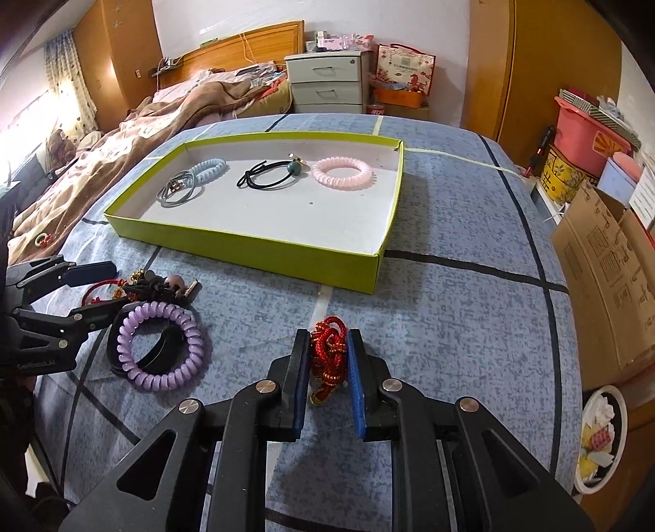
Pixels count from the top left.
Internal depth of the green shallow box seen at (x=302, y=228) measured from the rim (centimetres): 3.1 cm
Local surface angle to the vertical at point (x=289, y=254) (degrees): 0 deg
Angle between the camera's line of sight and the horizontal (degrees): 51 deg
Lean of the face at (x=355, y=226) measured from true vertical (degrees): 90 deg
